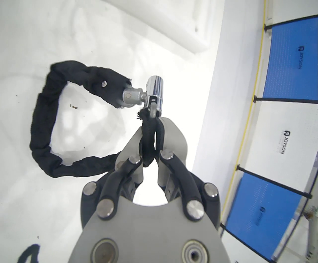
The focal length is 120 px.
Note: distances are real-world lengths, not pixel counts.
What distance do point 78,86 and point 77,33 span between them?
0.086 meters

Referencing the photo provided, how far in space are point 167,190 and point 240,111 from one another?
241.7 cm

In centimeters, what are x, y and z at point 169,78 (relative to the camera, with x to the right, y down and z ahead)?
(4.1, -12.9, 30.5)

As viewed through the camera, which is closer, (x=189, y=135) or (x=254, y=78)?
(x=189, y=135)

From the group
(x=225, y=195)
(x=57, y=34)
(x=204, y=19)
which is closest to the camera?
(x=57, y=34)

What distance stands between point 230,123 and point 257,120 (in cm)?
86.1

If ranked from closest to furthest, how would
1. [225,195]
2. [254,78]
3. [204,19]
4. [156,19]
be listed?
[156,19]
[204,19]
[254,78]
[225,195]

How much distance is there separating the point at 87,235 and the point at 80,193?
0.820ft

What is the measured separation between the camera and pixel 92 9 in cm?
18.6

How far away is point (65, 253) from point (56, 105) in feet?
1.098

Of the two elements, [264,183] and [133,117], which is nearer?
[133,117]

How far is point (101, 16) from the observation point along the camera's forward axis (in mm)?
196

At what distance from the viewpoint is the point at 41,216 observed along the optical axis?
8.31 inches

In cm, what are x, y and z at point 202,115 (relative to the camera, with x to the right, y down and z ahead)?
(17.5, -4.5, 41.7)

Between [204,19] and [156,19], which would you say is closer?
[156,19]

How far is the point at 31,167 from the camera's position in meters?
0.190

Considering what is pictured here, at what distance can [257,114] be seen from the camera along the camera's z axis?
2194 millimetres

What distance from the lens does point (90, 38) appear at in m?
0.196

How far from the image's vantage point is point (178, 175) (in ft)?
0.243

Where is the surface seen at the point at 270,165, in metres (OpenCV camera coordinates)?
(2.115, 0.663, 1.985)

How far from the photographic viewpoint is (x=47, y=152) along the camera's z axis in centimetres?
19.4

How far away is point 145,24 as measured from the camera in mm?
239

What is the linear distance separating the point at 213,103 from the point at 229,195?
2.216m
